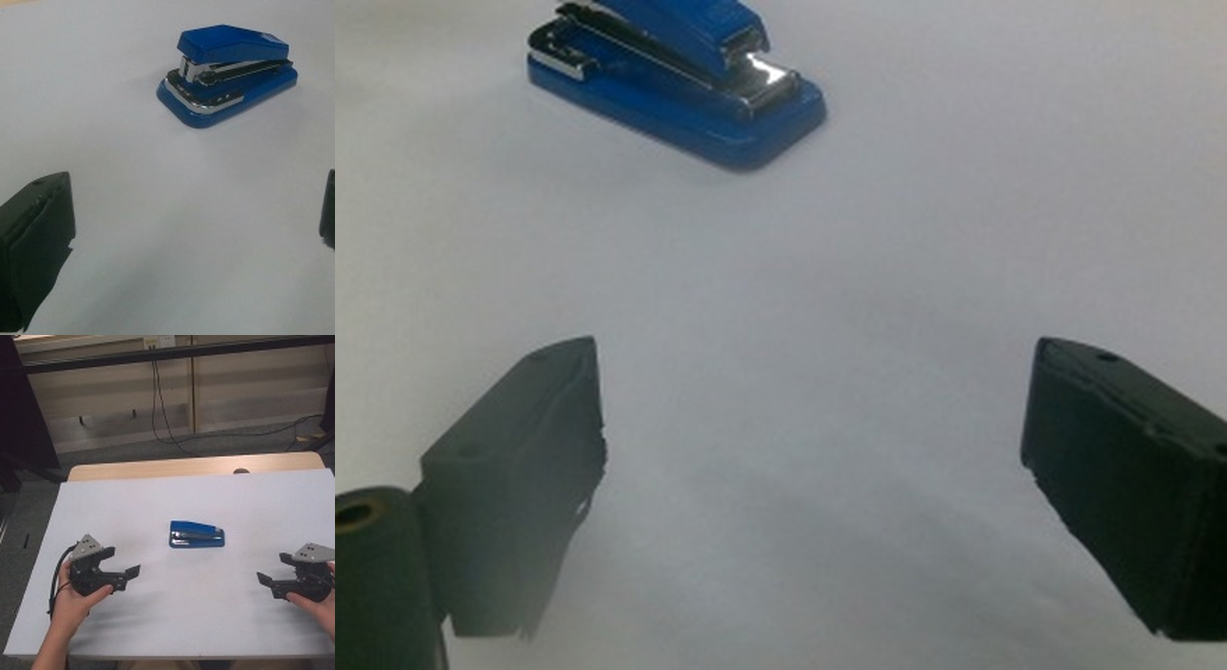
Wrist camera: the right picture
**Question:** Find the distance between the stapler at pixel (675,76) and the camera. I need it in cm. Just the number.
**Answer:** 21.7

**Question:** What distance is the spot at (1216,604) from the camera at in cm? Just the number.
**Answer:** 6.9

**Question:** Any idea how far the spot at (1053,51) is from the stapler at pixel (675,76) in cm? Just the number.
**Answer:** 15.1

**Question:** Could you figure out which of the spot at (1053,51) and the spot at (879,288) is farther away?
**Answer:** spot at (1053,51)

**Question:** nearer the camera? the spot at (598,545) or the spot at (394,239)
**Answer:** spot at (598,545)

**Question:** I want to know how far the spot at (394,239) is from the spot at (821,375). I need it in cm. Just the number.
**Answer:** 15.2

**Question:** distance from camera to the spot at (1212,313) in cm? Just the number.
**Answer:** 15.8

